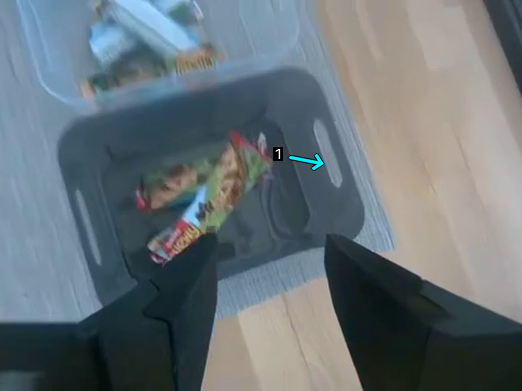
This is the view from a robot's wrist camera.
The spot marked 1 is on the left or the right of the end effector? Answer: Right
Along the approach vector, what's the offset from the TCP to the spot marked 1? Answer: Approximately 7.4 inches
